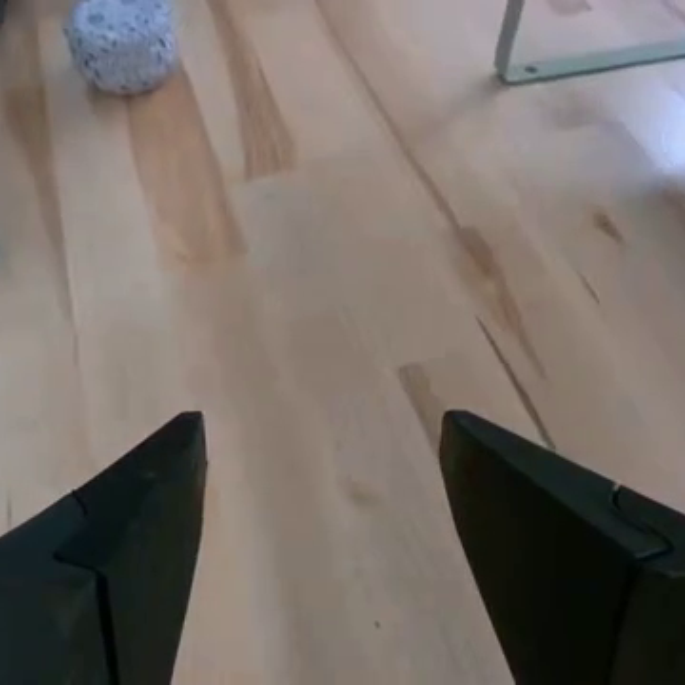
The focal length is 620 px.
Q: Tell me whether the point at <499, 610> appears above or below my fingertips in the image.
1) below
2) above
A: 1
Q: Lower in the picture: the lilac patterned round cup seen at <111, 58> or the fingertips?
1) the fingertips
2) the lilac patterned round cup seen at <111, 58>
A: 1
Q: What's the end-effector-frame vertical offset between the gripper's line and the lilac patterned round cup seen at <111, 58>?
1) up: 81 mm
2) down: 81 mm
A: 1
